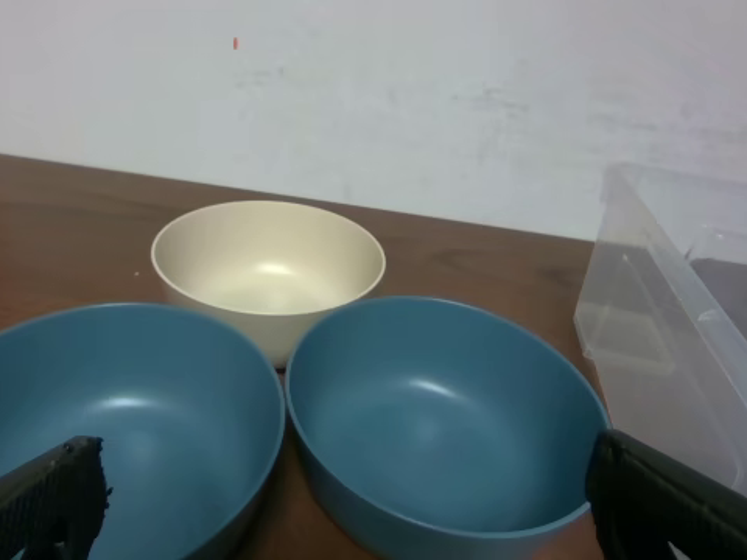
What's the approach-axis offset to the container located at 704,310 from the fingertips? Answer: 13 centimetres.
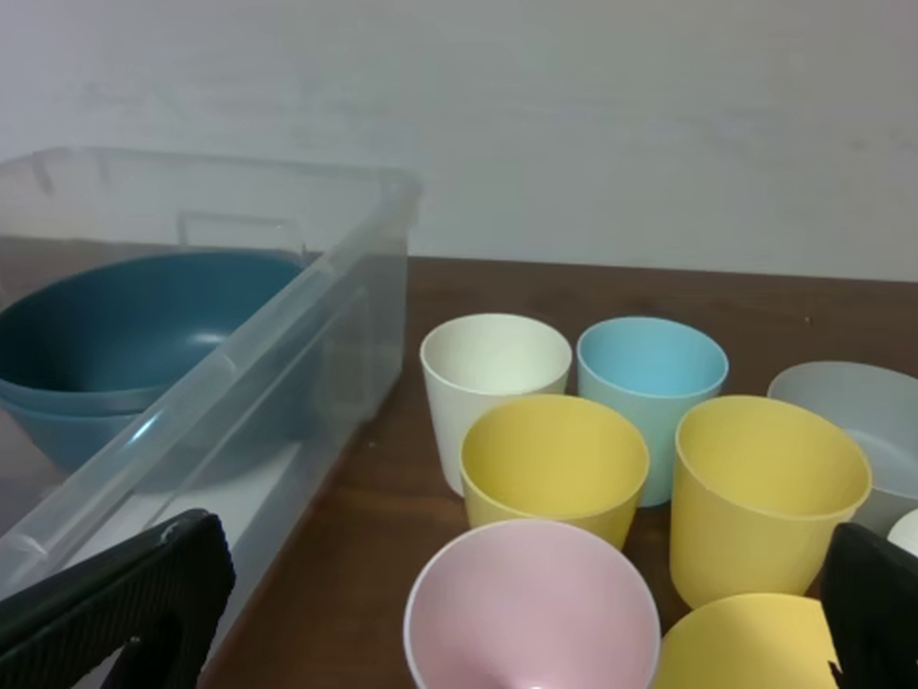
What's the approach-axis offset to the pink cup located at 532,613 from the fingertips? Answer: 10 centimetres.
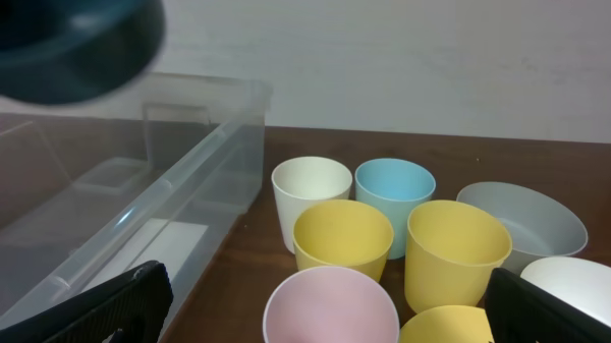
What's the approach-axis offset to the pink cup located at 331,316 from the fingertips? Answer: 10 centimetres.
